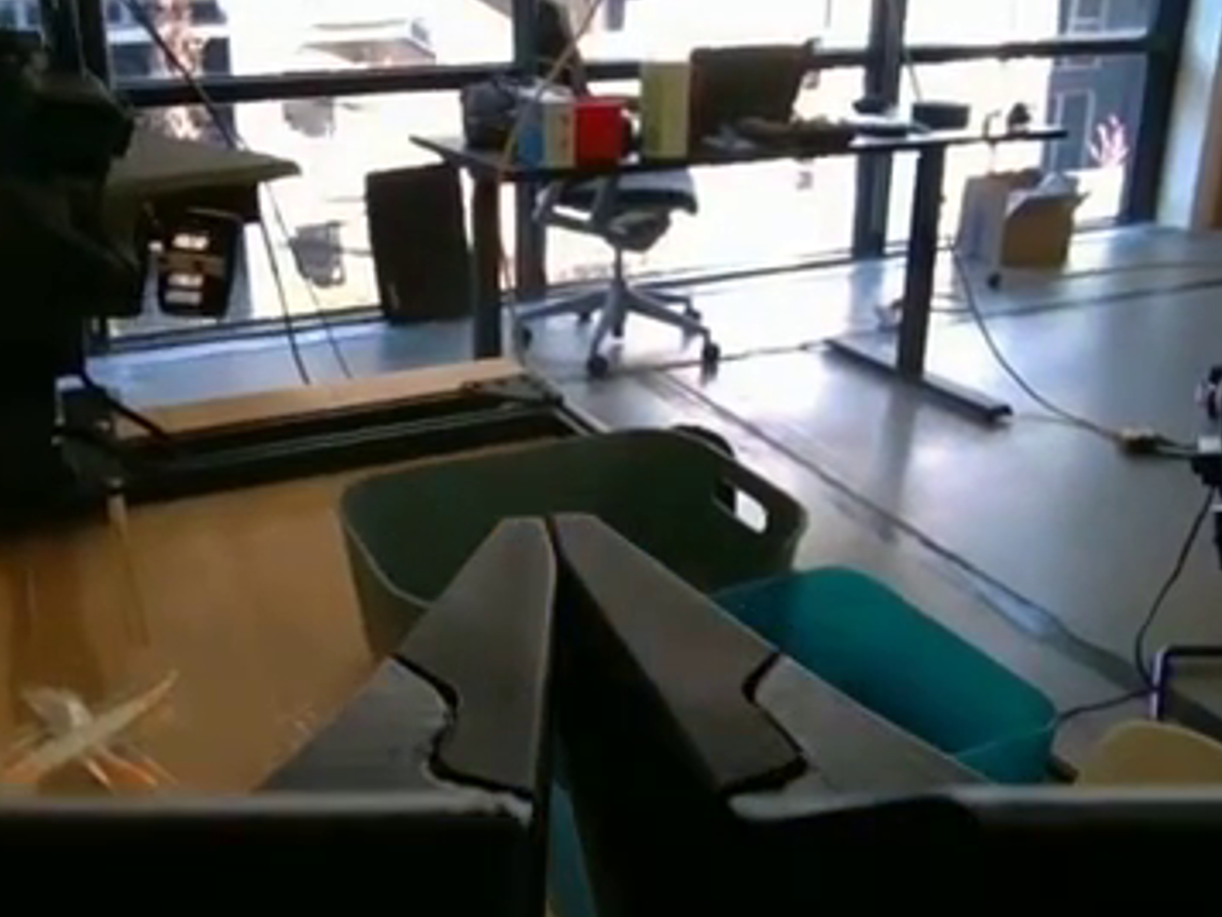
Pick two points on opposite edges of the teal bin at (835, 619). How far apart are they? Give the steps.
Actual size: about 13.2 cm
Edge pixels: (773, 581), (1048, 756)
Apparent size = sqrt((1048 - 773)^2 + (756 - 581)^2) = 326 px
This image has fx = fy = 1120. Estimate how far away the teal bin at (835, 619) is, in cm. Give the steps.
Distance = focal length * actual size / apparent size = 1120 * 13.2 / 326 = 45.3 cm
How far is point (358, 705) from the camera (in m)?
0.068
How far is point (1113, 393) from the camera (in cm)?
308.5
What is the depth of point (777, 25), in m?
3.953
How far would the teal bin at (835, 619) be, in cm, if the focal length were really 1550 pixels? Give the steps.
Distance = focal length * actual size / apparent size = 1550 * 13.2 / 326 = 62.8 cm
